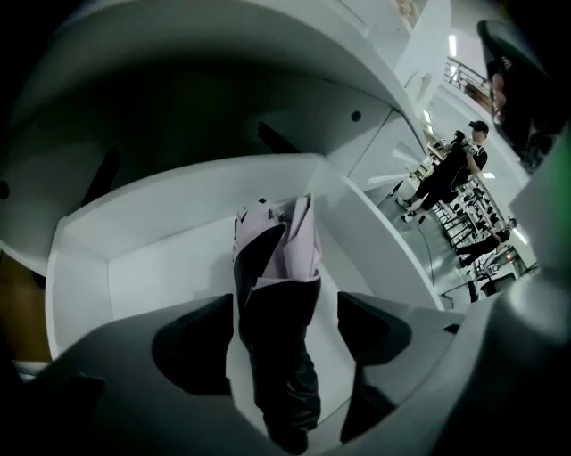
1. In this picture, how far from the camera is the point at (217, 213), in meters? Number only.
0.163
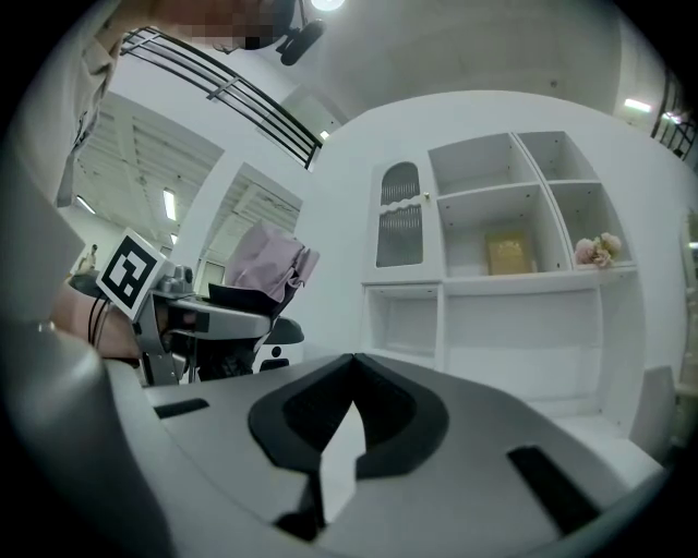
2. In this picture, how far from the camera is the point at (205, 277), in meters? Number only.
4.484
